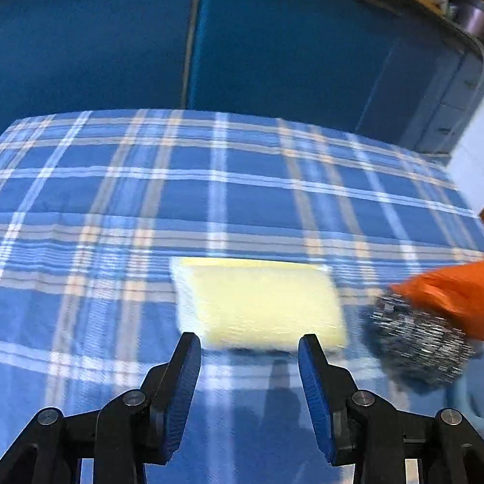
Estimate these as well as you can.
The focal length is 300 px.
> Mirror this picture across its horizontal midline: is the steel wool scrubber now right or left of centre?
right
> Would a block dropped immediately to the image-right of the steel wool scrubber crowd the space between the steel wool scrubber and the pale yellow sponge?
no
